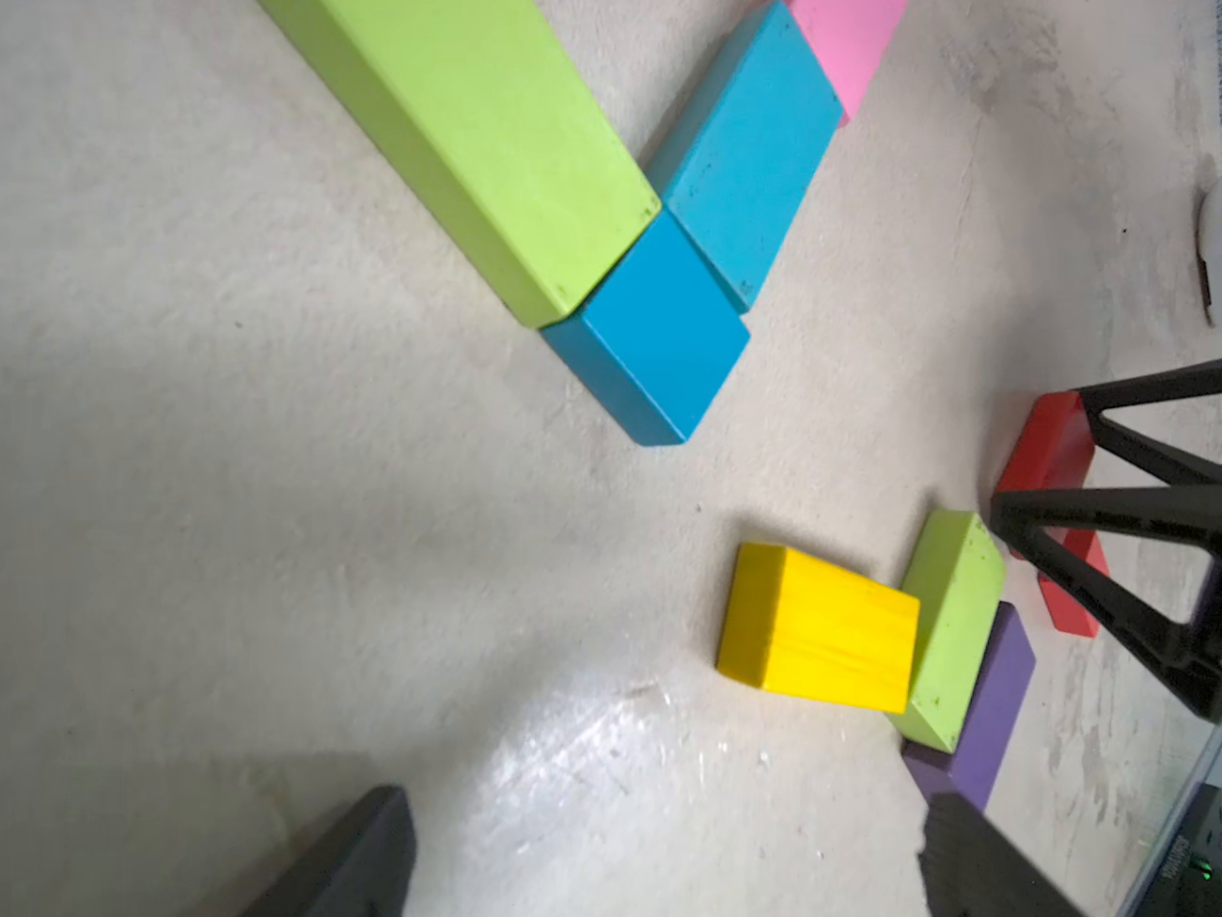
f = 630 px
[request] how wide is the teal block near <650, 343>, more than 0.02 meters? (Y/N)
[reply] Y
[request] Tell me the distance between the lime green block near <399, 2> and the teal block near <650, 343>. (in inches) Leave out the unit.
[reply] 2.2
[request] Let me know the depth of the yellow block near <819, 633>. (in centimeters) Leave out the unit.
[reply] 14.0
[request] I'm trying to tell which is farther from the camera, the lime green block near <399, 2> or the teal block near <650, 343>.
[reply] teal block
